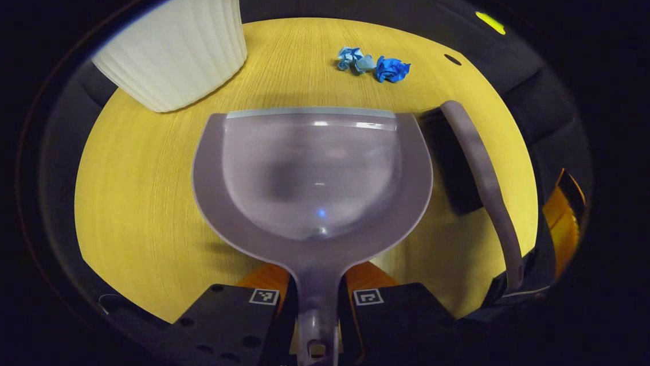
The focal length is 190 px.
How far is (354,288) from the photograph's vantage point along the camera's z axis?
0.086 meters

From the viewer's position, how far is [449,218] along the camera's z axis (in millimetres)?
193

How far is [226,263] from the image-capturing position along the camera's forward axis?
0.522ft

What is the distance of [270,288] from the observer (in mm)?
84

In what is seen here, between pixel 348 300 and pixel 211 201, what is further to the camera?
pixel 211 201

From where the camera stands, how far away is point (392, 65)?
204 mm

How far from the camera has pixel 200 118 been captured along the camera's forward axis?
0.652 ft

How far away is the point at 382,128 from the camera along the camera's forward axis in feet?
0.579

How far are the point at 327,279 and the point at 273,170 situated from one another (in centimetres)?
12.0

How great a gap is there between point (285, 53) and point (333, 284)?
37.1 centimetres

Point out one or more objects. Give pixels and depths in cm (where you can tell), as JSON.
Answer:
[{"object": "desktop", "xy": [144, 205]}, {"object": "dustpan", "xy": [311, 170], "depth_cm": 17.4}]

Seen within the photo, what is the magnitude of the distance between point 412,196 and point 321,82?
21.1cm

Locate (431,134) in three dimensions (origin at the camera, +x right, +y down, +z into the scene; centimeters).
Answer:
(14.9, -7.7, 21.8)

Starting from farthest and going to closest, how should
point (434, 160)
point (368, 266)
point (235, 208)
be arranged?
point (434, 160) > point (235, 208) > point (368, 266)

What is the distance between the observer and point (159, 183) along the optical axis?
0.170 meters

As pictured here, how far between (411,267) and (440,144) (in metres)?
0.181

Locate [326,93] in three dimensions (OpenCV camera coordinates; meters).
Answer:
(0.003, -0.139, 0.223)
